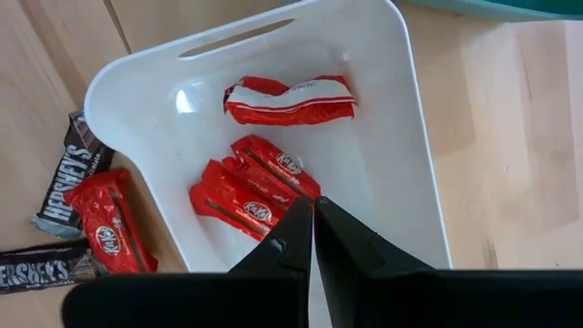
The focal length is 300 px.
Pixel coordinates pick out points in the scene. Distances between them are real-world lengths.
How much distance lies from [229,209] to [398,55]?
0.130 m

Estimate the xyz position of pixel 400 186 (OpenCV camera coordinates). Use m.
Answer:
(0.067, 0.015, 0.178)

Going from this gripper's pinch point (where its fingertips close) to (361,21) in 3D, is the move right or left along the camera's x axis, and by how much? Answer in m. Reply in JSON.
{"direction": "right", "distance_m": 0.024}

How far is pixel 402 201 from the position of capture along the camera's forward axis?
18.2 cm

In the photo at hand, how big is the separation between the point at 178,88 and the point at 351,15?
0.374 ft

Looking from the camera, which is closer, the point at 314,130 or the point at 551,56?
the point at 314,130

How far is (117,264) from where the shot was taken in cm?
18.6

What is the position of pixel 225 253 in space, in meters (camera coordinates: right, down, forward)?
(-0.046, 0.066, 0.213)

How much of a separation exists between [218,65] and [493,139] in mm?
221

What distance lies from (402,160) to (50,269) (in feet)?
0.764

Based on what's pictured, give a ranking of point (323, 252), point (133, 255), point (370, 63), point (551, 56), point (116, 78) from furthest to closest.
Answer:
point (551, 56) > point (133, 255) > point (370, 63) > point (116, 78) > point (323, 252)

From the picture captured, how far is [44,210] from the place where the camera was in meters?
0.187

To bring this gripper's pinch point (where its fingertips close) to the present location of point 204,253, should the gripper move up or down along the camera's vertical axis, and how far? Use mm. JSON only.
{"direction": "down", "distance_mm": 40}

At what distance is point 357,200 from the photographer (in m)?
0.224

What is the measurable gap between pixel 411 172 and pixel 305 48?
103 mm

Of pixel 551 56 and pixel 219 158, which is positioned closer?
pixel 219 158

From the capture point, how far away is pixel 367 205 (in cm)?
22.5

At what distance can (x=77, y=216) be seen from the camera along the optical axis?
0.191m

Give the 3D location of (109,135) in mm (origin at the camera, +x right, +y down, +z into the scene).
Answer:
(-74, -11, 122)

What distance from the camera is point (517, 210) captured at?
0.846ft

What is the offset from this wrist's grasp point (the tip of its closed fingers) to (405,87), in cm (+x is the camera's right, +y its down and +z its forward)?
(4.4, -5.4, 2.9)

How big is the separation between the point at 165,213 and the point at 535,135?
11.28 inches

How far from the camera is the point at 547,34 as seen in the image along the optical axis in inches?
8.83

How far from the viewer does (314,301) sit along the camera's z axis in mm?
219

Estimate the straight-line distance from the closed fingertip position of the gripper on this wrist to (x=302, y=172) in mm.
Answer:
93

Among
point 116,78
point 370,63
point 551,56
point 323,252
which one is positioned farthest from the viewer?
point 551,56

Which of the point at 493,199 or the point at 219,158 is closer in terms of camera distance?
the point at 219,158
